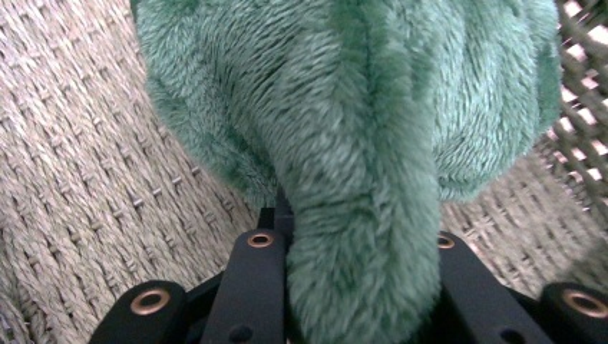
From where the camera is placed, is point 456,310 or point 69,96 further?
point 69,96

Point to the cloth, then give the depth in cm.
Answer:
[366, 237], 6.1 cm

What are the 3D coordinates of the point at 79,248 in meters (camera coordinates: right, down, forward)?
(-0.109, 0.037, 0.150)

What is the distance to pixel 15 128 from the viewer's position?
161 mm

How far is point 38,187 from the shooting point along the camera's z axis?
155mm

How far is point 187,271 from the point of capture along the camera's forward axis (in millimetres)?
150

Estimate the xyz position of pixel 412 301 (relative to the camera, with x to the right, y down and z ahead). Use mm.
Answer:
(21, 25, 59)

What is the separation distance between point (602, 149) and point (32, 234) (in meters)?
0.27

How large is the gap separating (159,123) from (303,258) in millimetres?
131

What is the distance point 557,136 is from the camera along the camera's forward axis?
0.518 ft

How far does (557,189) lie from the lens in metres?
0.16

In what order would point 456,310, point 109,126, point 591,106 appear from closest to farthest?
point 456,310 → point 591,106 → point 109,126

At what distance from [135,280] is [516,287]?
187 mm

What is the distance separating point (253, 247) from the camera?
77 millimetres

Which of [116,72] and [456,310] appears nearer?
[456,310]

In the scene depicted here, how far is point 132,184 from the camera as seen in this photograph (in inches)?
6.20

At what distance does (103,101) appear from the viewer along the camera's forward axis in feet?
0.54

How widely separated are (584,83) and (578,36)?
0.02 meters
